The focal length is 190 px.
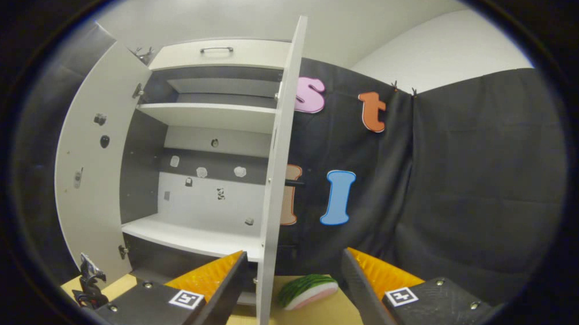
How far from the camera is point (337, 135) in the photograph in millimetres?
800

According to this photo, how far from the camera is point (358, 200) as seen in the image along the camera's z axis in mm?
835

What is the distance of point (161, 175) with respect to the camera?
2.051 ft

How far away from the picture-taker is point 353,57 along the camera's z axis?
1678mm

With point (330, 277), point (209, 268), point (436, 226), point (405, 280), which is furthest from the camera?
point (330, 277)

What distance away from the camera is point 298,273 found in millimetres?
814

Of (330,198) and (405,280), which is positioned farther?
(330,198)

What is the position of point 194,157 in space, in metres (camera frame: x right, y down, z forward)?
(-0.374, -0.030, 0.657)

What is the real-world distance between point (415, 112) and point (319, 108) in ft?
1.914

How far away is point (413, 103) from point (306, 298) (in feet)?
4.272

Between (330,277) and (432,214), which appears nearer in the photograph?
(432,214)

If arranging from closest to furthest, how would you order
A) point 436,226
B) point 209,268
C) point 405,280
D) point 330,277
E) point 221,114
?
point 405,280, point 209,268, point 221,114, point 436,226, point 330,277

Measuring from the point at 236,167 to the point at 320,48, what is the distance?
1790 millimetres

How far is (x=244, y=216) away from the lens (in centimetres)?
67.6

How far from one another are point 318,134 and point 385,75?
3.482ft

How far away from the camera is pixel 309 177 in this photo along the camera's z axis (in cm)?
79.6

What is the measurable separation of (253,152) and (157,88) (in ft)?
1.538

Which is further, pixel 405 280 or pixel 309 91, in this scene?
pixel 309 91

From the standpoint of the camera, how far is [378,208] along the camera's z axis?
81.5 centimetres

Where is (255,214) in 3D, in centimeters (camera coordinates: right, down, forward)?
(-13.3, 22.9, 68.3)

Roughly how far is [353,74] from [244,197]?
0.858 m

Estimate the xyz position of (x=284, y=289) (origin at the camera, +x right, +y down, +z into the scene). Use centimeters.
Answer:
(-3.0, 68.6, 68.6)

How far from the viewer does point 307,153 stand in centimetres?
79.2
